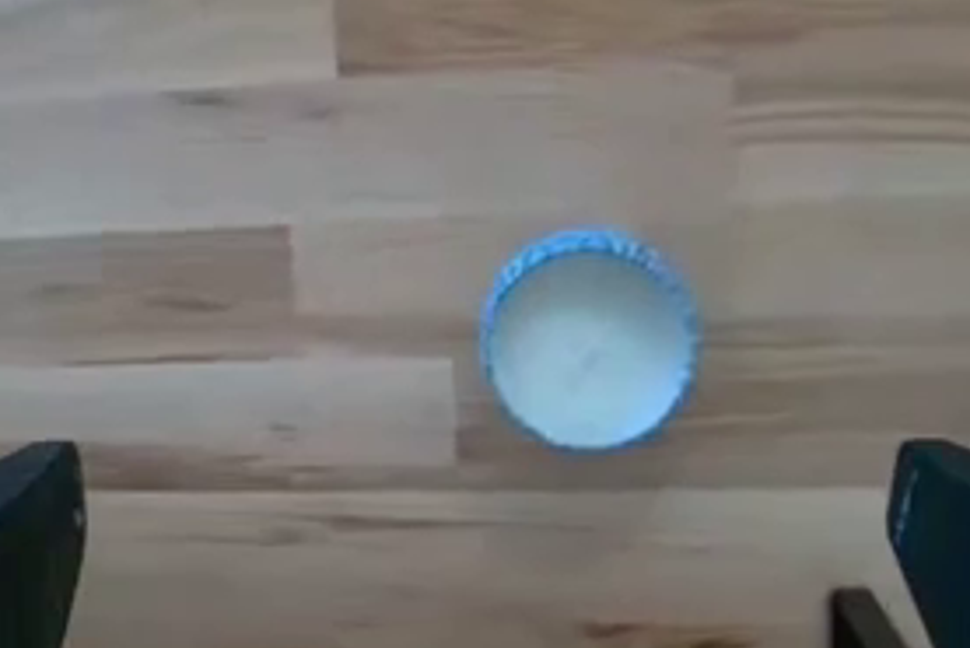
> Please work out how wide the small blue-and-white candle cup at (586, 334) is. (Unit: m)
0.061 m
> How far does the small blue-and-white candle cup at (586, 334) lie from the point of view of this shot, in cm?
32.6 cm
